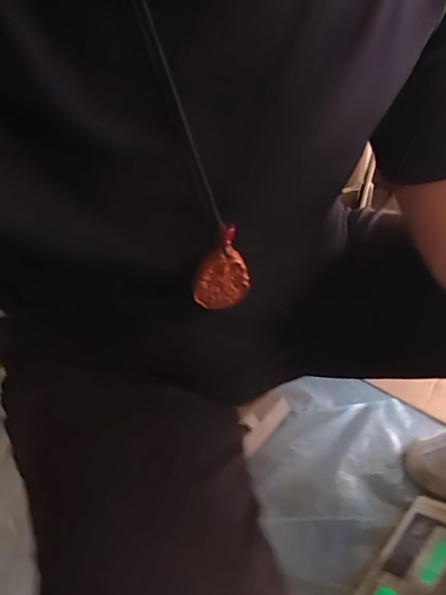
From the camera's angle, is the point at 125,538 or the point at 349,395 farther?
the point at 349,395

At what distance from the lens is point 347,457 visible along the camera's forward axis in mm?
673

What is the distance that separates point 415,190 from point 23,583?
655mm

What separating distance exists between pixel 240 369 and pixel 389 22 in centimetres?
25.4

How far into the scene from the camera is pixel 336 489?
2.103 feet

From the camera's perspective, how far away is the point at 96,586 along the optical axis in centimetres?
26.8

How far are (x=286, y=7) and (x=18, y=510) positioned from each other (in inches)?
27.33

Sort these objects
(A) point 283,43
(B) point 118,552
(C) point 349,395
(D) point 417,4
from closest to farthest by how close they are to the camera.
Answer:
1. (A) point 283,43
2. (D) point 417,4
3. (B) point 118,552
4. (C) point 349,395

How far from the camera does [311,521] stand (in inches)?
23.92

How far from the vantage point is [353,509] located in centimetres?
62.3

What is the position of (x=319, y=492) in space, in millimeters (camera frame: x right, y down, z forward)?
(132, 267, 635)

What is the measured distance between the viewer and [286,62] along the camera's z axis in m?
0.202

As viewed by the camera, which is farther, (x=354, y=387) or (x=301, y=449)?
(x=354, y=387)

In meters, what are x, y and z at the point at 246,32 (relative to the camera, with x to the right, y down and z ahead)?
(0.010, -0.109, 0.191)

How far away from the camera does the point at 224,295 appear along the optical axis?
28.7 centimetres

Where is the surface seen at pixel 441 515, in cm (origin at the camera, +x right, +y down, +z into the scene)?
(28.1, 28.0, 59.5)

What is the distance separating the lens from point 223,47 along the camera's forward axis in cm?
19.3

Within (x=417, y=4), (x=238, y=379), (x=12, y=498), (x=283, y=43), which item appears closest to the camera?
(x=283, y=43)

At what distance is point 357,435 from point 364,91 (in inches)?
22.51

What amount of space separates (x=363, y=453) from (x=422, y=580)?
17.9 centimetres

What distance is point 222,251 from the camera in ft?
0.867

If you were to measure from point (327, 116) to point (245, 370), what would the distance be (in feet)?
0.690

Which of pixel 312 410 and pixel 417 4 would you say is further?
pixel 312 410
